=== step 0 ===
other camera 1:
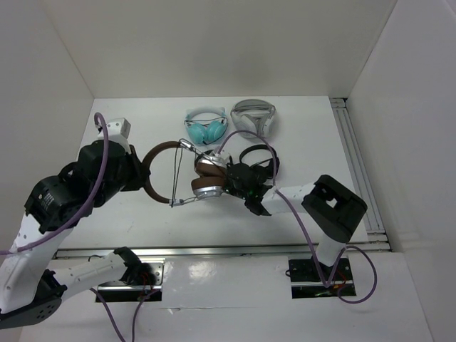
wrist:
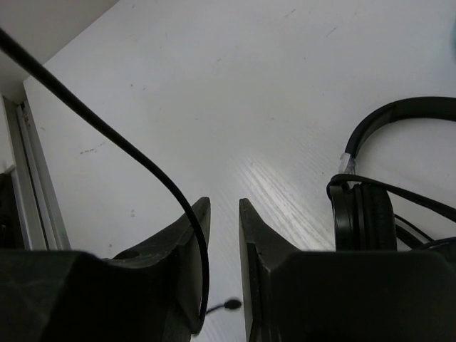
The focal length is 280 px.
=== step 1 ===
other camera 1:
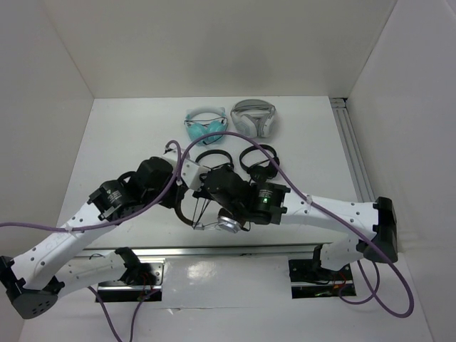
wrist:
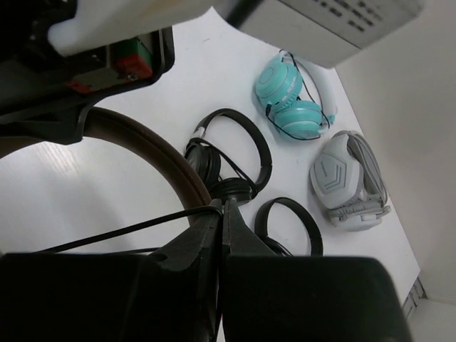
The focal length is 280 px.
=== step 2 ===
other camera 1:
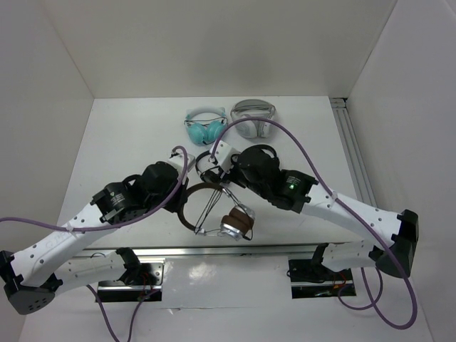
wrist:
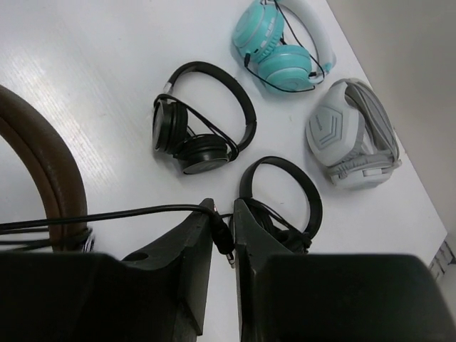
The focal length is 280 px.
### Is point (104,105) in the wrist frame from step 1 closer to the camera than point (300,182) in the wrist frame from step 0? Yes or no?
No

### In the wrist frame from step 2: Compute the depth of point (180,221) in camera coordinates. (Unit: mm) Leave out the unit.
387

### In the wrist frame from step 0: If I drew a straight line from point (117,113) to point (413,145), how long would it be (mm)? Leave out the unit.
342

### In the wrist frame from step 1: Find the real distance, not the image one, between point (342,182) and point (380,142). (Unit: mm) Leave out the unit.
257

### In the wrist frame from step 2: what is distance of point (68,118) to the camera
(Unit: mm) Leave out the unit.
341

